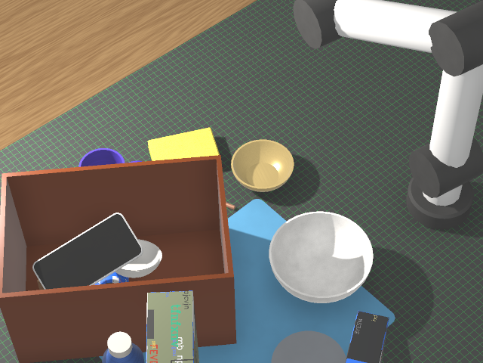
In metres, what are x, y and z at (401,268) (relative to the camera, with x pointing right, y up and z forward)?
(0.233, -0.126, 1.662)

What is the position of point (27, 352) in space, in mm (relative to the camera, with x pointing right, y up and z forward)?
(-291, -232, 1553)

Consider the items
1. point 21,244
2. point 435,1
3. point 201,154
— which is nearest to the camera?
point 21,244

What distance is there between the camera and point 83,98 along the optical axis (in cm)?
270.8

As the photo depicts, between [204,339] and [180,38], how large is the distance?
1381 millimetres

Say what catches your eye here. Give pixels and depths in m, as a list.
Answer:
- phone (90, 255): 1.557 m

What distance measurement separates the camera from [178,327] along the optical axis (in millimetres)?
1365

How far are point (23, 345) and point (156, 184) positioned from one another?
0.937 feet

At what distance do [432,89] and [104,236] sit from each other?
629 mm

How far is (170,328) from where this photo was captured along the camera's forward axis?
1365 mm

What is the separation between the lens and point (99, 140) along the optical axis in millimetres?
1818

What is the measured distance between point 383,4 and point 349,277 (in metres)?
0.394

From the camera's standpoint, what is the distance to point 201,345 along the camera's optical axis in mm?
1582

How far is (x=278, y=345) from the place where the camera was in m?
1.581

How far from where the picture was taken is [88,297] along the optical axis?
57.44 inches

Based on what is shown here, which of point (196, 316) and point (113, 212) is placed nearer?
point (196, 316)

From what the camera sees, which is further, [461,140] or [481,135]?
[481,135]

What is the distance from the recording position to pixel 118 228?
156.4cm
